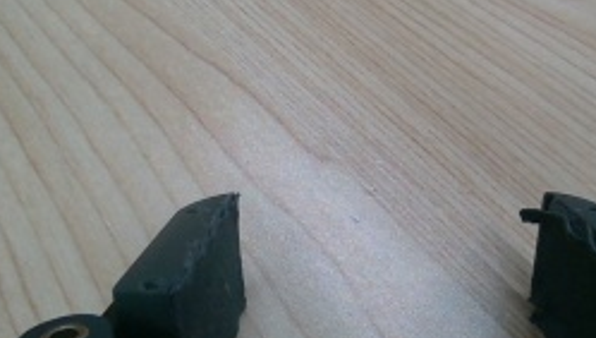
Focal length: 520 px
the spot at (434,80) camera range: 13.7 centimetres
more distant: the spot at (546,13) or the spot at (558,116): the spot at (546,13)
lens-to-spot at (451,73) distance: 13.8 centimetres
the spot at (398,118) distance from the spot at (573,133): 4.3 centimetres
